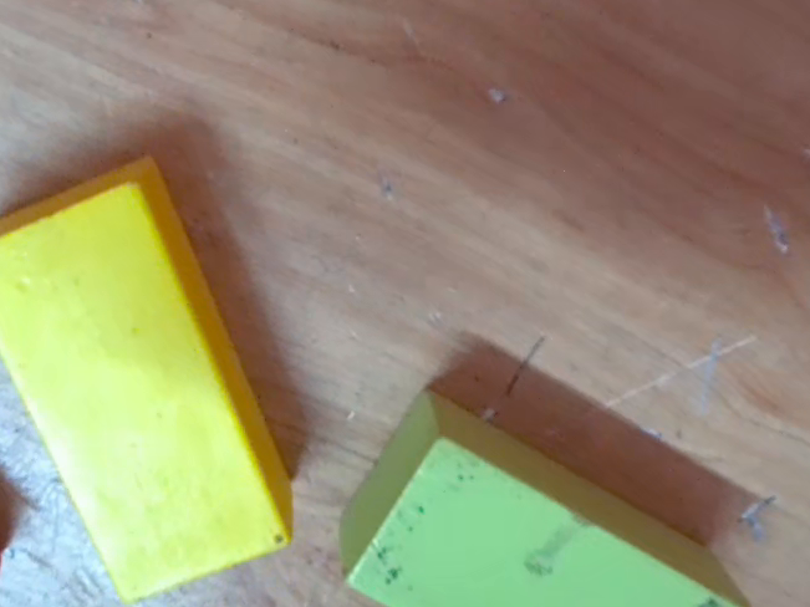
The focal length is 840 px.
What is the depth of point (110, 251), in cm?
12.3
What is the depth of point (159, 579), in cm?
13.5
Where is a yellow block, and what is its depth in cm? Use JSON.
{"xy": [132, 378], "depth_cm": 12.8}
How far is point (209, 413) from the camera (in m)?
0.129
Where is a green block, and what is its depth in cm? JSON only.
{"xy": [533, 560], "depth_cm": 13.4}
